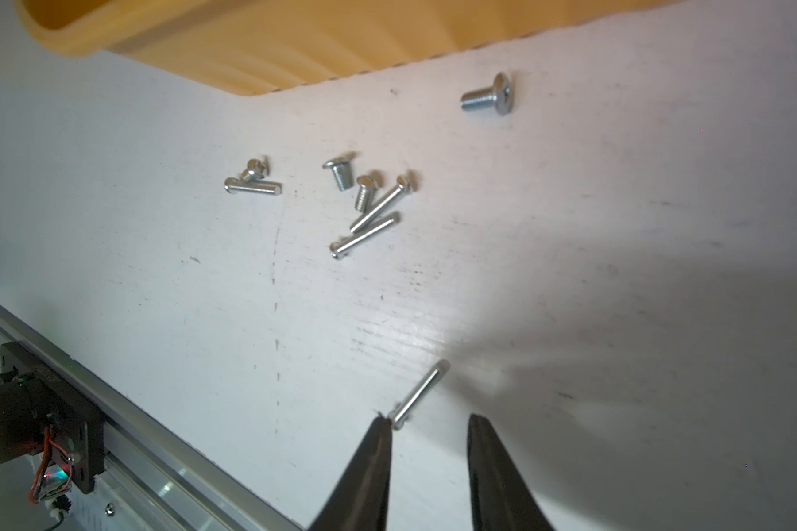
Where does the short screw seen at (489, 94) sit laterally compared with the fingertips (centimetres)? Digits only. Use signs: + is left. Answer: -2
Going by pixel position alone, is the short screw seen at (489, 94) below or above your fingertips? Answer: above
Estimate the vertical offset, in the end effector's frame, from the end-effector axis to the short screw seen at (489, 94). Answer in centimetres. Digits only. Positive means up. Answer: 9
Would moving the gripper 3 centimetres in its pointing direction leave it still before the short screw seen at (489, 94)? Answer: yes
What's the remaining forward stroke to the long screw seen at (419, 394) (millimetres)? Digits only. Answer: 25
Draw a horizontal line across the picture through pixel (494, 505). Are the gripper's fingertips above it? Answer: yes
